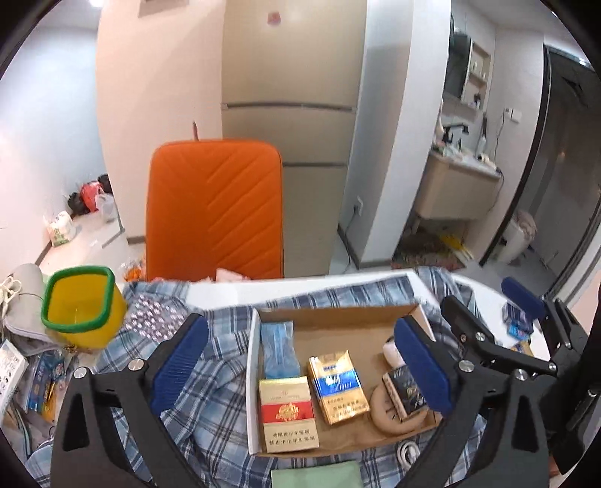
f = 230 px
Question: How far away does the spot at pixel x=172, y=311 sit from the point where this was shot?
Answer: 29.5 cm.

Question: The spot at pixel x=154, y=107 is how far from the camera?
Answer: 93.7 cm.

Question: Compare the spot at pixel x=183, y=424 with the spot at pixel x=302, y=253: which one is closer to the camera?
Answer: The spot at pixel x=183, y=424.

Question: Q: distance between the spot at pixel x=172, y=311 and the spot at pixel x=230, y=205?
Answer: 27.5 cm.

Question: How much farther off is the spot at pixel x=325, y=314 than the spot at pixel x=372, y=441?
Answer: 10.9 cm.

